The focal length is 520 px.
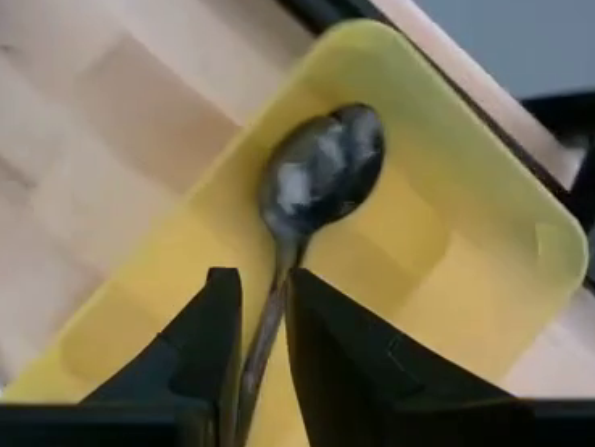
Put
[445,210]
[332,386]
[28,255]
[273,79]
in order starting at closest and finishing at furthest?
[332,386], [28,255], [273,79], [445,210]

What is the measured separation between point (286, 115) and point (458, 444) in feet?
0.632

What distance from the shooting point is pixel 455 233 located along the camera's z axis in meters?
0.259

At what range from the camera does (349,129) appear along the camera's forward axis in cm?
21.6

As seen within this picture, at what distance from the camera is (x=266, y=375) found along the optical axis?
0.797 ft

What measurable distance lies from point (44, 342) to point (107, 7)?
0.480 ft

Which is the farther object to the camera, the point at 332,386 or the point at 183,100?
the point at 183,100

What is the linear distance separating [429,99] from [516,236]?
0.070 metres

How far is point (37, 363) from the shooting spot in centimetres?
21.5

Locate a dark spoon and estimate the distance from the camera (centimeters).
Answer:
(310,184), 21.6 centimeters

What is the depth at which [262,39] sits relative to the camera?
8.97 inches

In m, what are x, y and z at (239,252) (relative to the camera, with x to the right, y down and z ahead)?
(-0.026, 0.013, 0.233)

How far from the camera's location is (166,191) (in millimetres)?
223

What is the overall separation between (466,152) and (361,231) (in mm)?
65

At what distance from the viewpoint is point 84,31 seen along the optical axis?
8.17 inches

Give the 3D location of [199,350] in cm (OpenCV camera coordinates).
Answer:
(-1.3, 1.7, 6.9)

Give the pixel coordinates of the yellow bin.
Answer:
(437, 268)

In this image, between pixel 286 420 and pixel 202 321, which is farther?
pixel 286 420

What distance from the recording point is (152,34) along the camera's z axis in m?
0.215
